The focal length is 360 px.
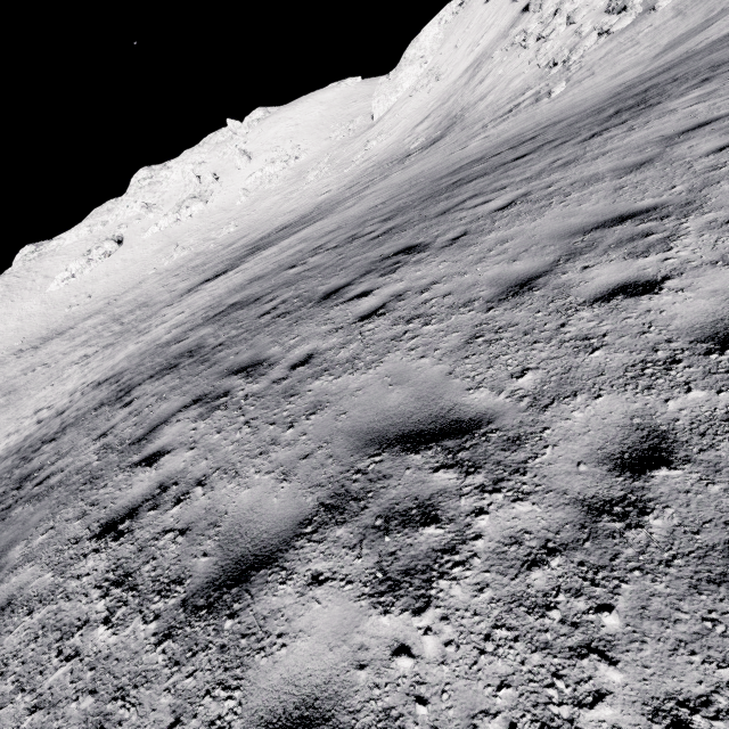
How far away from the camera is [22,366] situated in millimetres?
36188

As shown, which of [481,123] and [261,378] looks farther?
[481,123]

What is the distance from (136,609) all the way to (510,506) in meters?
2.86

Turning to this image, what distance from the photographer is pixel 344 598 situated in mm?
2117

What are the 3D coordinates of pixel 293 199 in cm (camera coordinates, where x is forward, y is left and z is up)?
(4434, 866, 2002)

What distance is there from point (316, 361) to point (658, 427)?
3.84 meters

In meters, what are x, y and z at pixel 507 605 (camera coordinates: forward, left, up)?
(1.77, -0.69, -1.17)

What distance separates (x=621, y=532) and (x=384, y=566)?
4.18ft

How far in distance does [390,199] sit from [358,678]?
1685 cm

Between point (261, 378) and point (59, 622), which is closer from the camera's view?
point (59, 622)

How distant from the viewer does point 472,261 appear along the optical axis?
5.70 m

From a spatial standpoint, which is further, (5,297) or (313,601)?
(5,297)

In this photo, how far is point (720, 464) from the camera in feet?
6.24

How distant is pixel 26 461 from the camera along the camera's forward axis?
8984mm

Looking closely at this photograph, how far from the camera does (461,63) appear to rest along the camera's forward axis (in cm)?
3803

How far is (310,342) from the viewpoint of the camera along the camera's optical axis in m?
5.81

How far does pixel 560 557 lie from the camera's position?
1.85 metres

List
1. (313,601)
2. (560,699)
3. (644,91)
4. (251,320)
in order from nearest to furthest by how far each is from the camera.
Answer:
1. (560,699)
2. (313,601)
3. (251,320)
4. (644,91)

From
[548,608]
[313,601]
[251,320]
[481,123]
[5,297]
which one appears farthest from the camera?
[5,297]

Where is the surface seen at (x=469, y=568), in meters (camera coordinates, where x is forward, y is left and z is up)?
(1.98, -0.57, -1.11)

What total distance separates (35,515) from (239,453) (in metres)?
3.90

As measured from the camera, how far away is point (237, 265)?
79.5ft

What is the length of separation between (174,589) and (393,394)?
2384 millimetres
